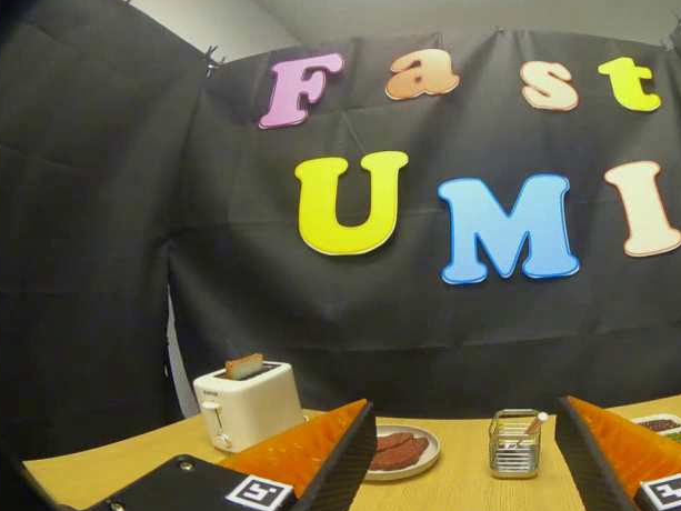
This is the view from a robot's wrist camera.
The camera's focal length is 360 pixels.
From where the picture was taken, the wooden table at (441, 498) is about 0.36 metres away.
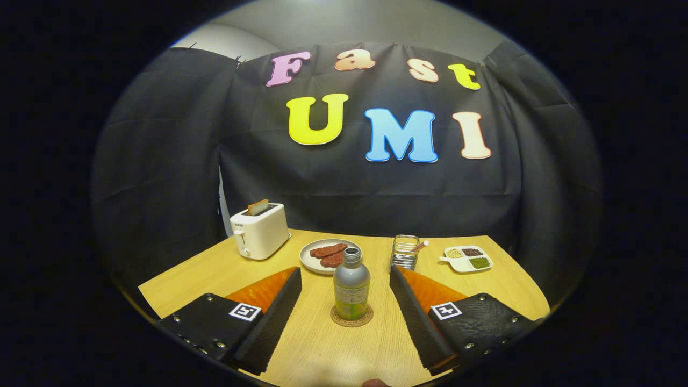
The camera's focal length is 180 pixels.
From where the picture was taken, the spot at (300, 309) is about 0.30 metres away.
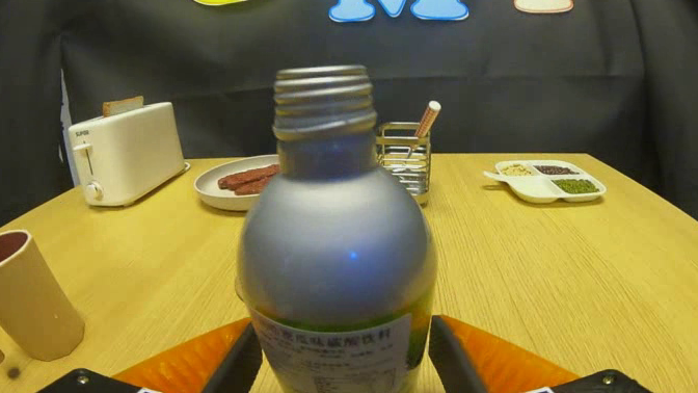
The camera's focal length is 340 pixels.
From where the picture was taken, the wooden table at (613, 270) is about 0.22 metres away.
